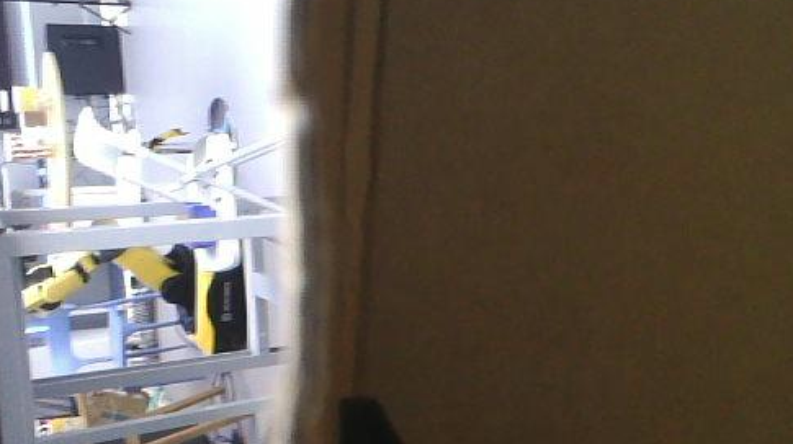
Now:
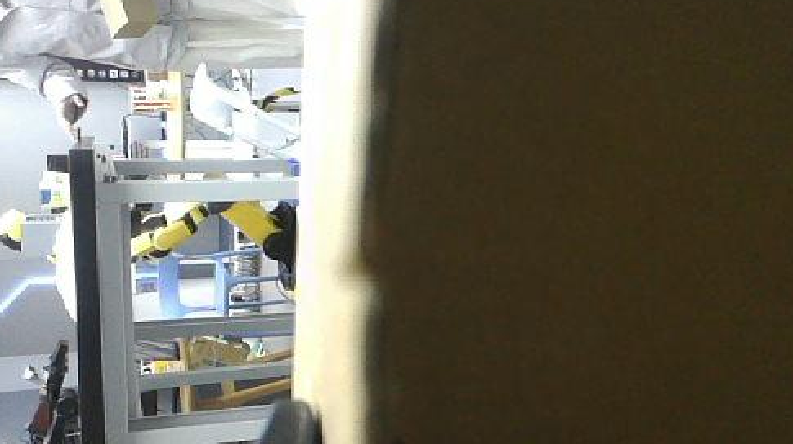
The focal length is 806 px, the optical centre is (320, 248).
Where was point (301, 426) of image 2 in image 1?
on the gripper
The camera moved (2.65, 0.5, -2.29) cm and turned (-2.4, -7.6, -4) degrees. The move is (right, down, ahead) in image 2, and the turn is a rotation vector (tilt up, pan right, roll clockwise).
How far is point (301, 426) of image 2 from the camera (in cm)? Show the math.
Same point in image 1: it moves with the camera, so can't triangulate
Depth by eye ≈ 10.6 cm
